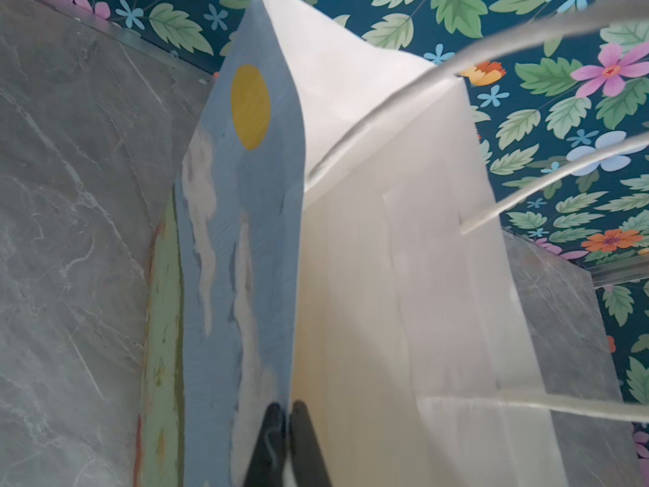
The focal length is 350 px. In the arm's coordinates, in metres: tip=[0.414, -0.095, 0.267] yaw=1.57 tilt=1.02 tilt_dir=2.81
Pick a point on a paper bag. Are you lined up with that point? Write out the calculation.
Paper bag: pixel (283, 268)
Spot straight below the gripper: (250, 424)
Offset right in the image ≈ -0.005 m (as if seen from straight overhead; perspective puts the point's pixel right of the landing spot)
Offset up in the image ≈ 0.038 m
Image right, in the arm's axes = (cos(yaw), sin(yaw)) = (cos(1.57), sin(1.57)) = (0.001, 1.000)
Image up, in the arm's axes = (-sin(yaw), cos(yaw)) = (-1.000, 0.001)
Move = offset right × image right + offset up × image up = -0.005 × (0.001, 1.000) + 0.038 × (-1.000, 0.001) = (-0.038, -0.005) m
Target = tip + move = (0.414, -0.095) + (-0.038, -0.005) = (0.376, -0.100) m
Length of the move = √((-0.038)² + (-0.005)²) = 0.038 m
Lined up (within 0.02 m)? 0.038 ≥ 0.02, so no
